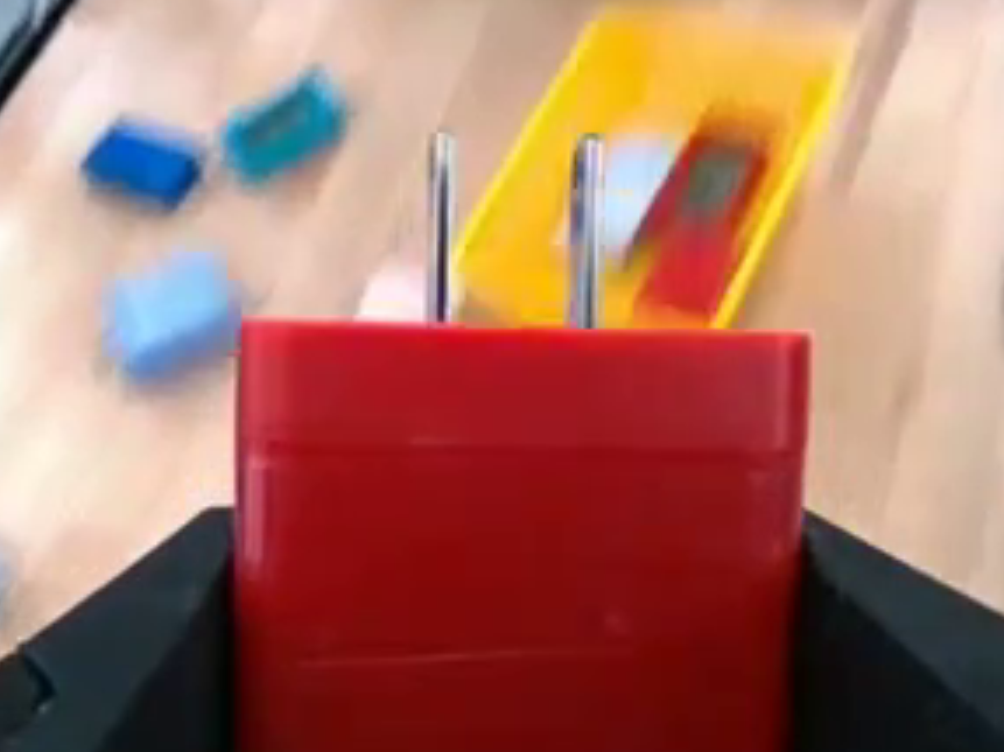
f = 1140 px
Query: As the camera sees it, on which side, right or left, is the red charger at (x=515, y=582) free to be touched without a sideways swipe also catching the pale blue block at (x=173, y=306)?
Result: right
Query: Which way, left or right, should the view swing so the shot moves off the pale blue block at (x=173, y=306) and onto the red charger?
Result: right
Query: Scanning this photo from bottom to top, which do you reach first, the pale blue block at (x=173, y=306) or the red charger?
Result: the red charger
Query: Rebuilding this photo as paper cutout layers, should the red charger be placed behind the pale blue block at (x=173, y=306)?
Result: no
